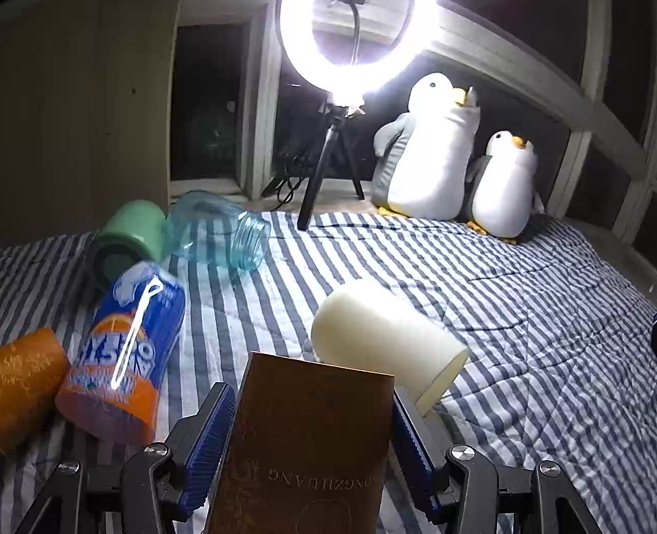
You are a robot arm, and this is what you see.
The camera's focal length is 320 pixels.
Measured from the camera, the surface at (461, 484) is 0.063 m away.
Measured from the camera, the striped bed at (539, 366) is 0.281 m away.
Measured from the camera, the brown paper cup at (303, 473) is 0.080 m away.
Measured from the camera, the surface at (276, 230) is 0.429 m away.
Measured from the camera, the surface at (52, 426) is 0.142 m away.
